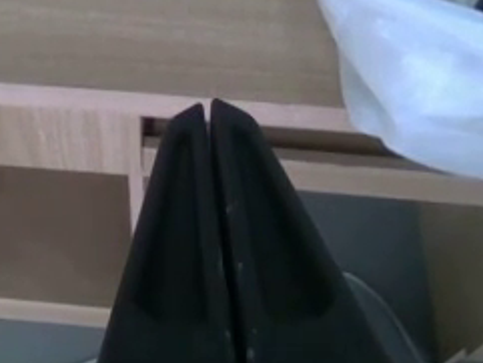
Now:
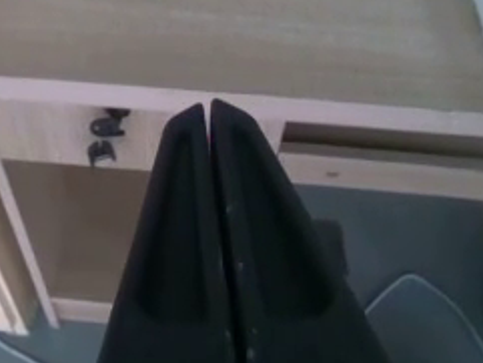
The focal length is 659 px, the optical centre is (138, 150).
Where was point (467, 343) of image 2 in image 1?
[396, 340]
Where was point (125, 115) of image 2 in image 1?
out of view
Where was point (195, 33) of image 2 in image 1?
[46, 28]
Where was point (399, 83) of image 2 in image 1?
[243, 77]
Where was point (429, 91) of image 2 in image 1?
[271, 84]
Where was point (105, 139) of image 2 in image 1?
out of view
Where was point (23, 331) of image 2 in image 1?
out of view
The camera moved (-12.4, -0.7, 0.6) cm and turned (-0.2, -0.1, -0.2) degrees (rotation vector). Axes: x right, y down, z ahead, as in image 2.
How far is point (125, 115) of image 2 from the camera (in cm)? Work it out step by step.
In image 1: out of view, so can't triangulate
Depth by eye ≈ 56.3 cm
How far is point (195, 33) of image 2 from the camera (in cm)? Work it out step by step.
In image 1: (46, 28)
Lens distortion: small
Corrected for the turn = (46, 28) rotated by (0.2, 0.1, 0.2) degrees = (48, 25)
Disparity in x = 48 - 195 = -147 px
Pixels from centre = 48 - 138 = -90 px
Depth = (focal length * move right - pixels from centre * move ahead) / disparity = (659 * (-12.4) - (-90) * 0.6) / (-147) = (-8171.6 - (-54)) / (-147) = -8117.6 / (-147) = 55.2 cm
